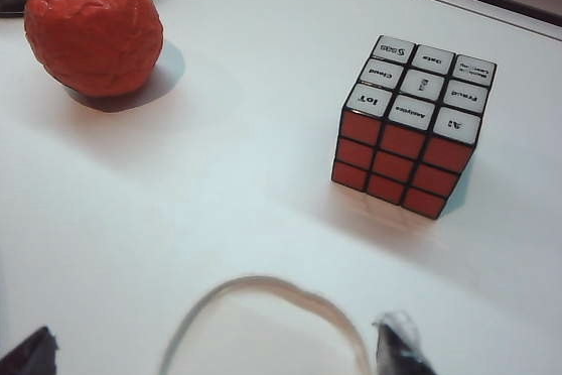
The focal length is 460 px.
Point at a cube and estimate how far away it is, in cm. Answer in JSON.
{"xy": [413, 109], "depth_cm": 20.2}
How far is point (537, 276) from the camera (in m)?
0.21
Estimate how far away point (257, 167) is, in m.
0.26
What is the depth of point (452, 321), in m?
0.20
